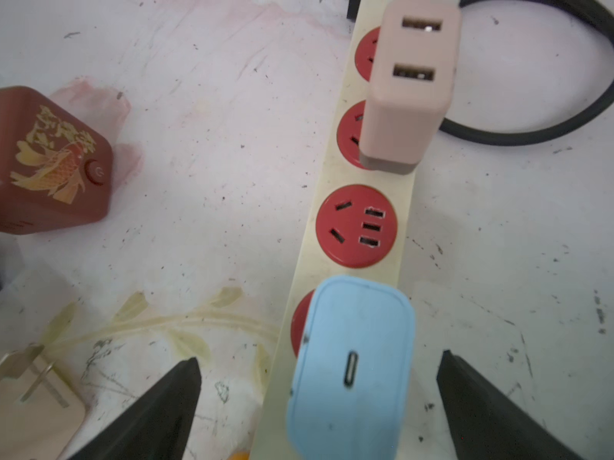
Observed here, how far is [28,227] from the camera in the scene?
0.524 feet

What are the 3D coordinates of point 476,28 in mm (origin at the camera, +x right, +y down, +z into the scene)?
(120, -132, 174)

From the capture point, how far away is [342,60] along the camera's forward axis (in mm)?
181

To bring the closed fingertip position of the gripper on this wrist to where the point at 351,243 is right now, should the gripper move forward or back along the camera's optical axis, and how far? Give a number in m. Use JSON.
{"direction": "forward", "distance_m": 0.018}

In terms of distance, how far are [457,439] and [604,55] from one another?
0.234m

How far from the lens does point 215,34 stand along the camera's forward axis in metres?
0.201

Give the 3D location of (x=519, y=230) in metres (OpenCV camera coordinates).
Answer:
(0.119, 0.000, 0.139)

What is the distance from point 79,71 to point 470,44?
0.295 m

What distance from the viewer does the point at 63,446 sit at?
0.455ft

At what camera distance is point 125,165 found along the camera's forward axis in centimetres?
18.1

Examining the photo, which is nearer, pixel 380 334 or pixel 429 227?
pixel 380 334

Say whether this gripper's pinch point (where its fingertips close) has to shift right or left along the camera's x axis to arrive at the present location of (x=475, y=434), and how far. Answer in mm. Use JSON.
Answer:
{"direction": "right", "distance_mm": 47}

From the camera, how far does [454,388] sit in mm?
85

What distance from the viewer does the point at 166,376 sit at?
83 mm

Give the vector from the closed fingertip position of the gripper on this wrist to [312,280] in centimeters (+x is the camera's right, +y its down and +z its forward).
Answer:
(-0.1, -2.8, 1.9)

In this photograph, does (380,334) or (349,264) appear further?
(349,264)

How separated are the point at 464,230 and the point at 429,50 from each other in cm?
9.8

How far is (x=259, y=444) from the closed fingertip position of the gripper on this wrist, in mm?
40

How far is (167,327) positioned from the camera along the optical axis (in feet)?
0.494

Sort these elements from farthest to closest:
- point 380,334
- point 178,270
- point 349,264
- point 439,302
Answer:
point 178,270
point 439,302
point 349,264
point 380,334

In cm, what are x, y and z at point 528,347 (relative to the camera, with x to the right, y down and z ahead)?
(11.1, 5.5, 12.6)

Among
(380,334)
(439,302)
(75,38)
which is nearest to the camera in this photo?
(380,334)

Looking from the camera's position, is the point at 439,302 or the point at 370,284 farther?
the point at 439,302

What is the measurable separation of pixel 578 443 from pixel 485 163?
0.441 feet

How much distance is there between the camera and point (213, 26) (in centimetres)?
20.3

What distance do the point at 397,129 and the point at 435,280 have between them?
8.7 centimetres
